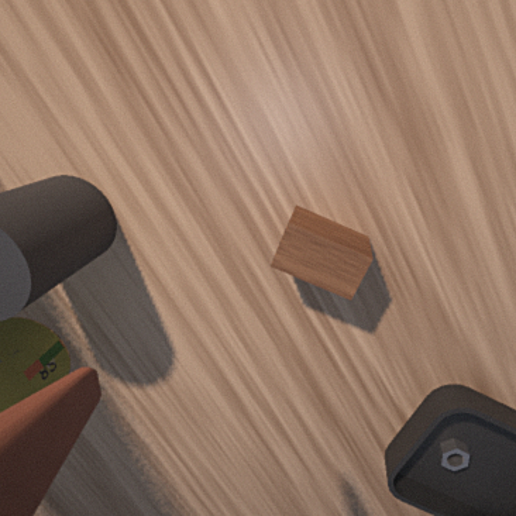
**Question:** gripper-frame offset to the nut (meters)?
**Answer:** 0.084 m to the right, 0.155 m down and 0.127 m forward from the fingertips.

**Question:** The cylinder at x=26, y=244 is the target. How far do I shift sideways and vertically to align (meters)?
**Answer:** The offset is 0.118 m to the left and 0.005 m up.

**Question:** my fingertips and pixel x=316, y=313, less than 0.06 m apart? (Y/N)
**Answer:** N

**Question:** How far does the arm still need to advance before the fingertips are even with the block (meters)?
**Answer:** Close to 0.104 m.

**Question:** After going 0.06 m forward, am I still short of the tray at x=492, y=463? (Y/N)
**Answer:** Y

**Question:** To get my fingers lined up with the tray, which way and how far do I move sideways (meters)?
**Answer:** Probably 0.108 m to the right.

